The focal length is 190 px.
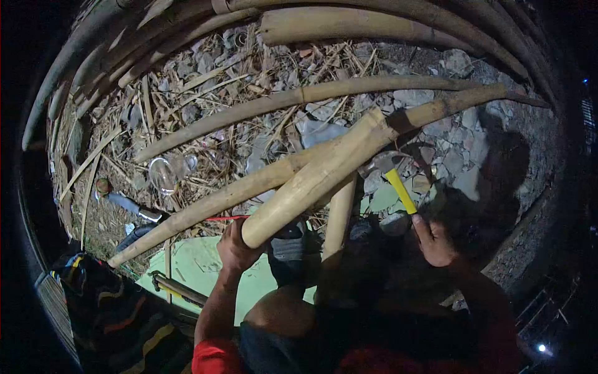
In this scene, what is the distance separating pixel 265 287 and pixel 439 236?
0.50 m

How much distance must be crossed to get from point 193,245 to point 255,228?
31.9 cm

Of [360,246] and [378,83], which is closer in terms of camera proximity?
[378,83]

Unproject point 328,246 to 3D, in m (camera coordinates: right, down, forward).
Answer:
(0.045, 0.162, 0.487)

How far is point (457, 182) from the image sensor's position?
1.569ft

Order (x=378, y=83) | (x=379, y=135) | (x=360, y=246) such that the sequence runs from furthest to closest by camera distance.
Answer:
(x=360, y=246) > (x=378, y=83) > (x=379, y=135)

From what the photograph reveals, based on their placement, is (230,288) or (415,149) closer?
(230,288)

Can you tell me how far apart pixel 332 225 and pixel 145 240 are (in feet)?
2.26

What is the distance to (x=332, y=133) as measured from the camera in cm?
44.0

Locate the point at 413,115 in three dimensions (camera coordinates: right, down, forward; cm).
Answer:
(22.8, -15.6, 36.7)

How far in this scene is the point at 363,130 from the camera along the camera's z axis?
0.31 meters

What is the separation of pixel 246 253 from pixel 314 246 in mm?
196

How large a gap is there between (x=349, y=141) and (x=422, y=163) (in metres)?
0.29

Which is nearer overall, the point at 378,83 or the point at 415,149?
the point at 378,83

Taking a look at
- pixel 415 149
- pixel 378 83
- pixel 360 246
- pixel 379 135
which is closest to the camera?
pixel 379 135

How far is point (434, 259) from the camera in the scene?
0.28 m

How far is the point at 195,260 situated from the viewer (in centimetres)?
54.1

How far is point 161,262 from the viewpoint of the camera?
54.8 centimetres

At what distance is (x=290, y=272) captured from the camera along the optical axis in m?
0.53

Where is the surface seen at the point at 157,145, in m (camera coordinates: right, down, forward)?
(-0.415, -0.106, 0.383)

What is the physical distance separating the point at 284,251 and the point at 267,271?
0.13 metres

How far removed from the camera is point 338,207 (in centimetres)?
45.2

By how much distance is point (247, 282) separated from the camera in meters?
0.55
